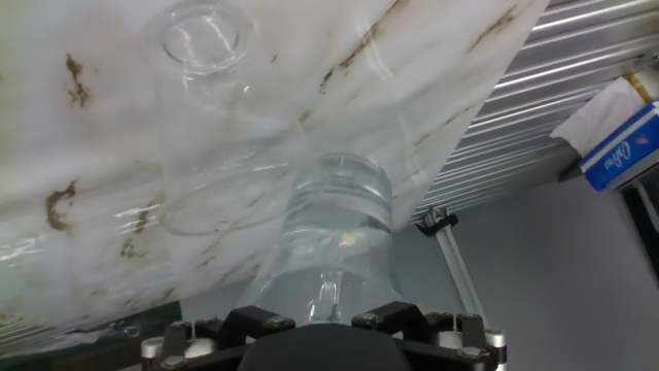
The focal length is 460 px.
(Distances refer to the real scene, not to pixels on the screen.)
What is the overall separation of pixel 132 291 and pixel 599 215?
34.52 inches

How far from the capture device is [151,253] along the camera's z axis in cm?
53.8

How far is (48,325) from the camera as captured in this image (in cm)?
71.1

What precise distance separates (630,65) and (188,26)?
0.441 m

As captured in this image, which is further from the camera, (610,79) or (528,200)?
(528,200)

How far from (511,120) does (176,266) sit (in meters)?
0.459

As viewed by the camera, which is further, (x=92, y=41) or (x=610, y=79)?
(x=610, y=79)

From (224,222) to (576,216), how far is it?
2.423 feet

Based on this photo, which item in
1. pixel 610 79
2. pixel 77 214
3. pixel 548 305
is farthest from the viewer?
pixel 548 305

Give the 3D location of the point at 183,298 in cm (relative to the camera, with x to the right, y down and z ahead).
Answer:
(-27.2, 21.4, 85.4)

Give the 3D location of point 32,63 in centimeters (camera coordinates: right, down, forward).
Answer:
(-13.7, -5.4, 21.2)

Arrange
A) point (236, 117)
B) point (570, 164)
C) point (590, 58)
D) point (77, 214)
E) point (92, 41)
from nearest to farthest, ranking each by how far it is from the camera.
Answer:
point (92, 41)
point (236, 117)
point (77, 214)
point (590, 58)
point (570, 164)

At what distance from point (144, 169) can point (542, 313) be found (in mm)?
806

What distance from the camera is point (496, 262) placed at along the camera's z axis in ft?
2.936

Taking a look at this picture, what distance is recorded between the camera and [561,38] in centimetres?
36.3

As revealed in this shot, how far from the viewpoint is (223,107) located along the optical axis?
0.972 ft

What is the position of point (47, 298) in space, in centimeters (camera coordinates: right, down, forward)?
(-35.2, 14.4, 57.8)

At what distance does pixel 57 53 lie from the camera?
212 mm

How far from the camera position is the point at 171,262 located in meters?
0.604

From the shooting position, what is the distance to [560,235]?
3.026 feet

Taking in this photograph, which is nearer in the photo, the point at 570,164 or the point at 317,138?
the point at 317,138

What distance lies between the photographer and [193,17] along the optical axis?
0.708 feet

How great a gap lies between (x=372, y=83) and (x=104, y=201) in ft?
0.747
